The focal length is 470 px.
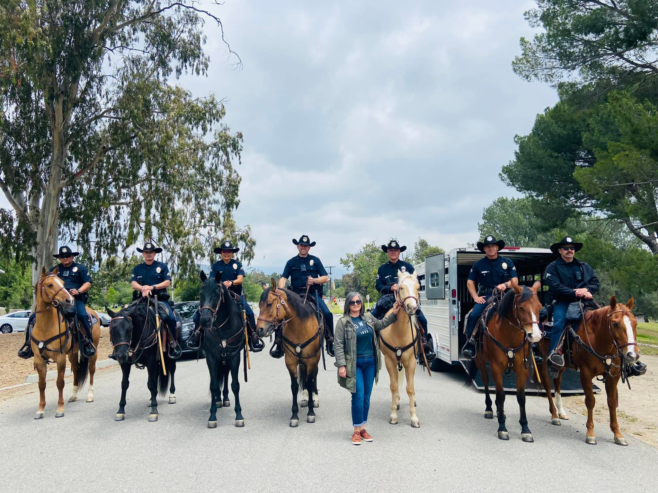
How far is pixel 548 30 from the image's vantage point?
1895 centimetres

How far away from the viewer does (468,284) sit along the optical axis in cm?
796

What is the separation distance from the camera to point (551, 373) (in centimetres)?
726

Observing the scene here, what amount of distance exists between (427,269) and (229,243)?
633cm

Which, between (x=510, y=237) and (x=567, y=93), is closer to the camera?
(x=567, y=93)

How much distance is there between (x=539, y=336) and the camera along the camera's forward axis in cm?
577

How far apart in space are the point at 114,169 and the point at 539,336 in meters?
19.2

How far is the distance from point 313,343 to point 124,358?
9.44 ft

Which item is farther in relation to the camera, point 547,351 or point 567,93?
point 567,93

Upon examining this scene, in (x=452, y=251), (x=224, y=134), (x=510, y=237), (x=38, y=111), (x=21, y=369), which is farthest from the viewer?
(x=510, y=237)

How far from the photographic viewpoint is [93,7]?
58.2 feet

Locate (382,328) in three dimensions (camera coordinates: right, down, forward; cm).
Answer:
(76, 116, 660)

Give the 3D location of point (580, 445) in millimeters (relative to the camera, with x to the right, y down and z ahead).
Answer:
(3200, 2541, 5930)

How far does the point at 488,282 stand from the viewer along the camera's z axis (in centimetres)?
775

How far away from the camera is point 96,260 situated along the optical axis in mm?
21719

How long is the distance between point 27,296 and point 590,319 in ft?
142

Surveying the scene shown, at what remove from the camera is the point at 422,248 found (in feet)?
249

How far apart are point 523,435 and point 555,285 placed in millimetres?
2234

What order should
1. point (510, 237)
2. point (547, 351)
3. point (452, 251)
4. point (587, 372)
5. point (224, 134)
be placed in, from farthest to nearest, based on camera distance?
1. point (510, 237)
2. point (224, 134)
3. point (452, 251)
4. point (547, 351)
5. point (587, 372)

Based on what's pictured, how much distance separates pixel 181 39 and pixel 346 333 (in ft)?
66.0

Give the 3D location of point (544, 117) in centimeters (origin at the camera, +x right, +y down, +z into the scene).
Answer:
(1035, -619, 2231)

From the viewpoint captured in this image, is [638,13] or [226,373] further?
[638,13]

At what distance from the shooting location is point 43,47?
1567 centimetres
